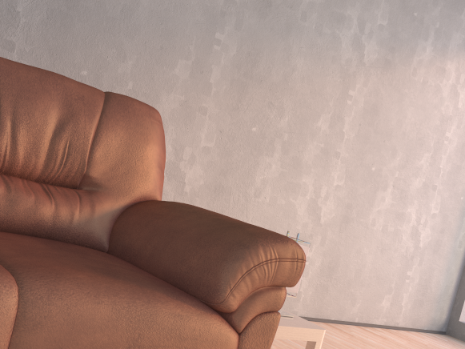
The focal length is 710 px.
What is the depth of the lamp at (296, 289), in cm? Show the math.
Edge pixels: (299, 232), (282, 316)
Physical size ≈ 38.1 cm
Size in the image = √((299 - 282)² + (316 - 232)²) = 86 px
Distance from the camera = focal length × physical size / size in the image = 710 × 38.1 / 86 = 314.5 cm
